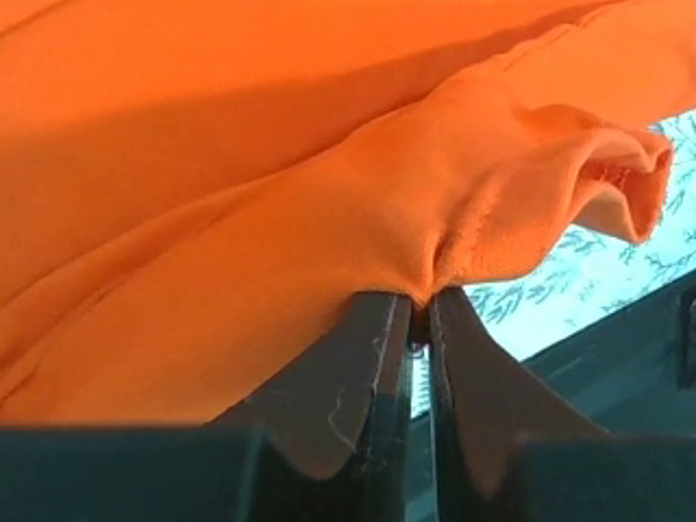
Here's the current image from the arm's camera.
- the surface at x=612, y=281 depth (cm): 45.8
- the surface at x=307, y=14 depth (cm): 30.0
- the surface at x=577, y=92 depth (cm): 35.3
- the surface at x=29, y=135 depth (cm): 26.7
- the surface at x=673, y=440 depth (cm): 3.3
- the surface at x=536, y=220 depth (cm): 15.6
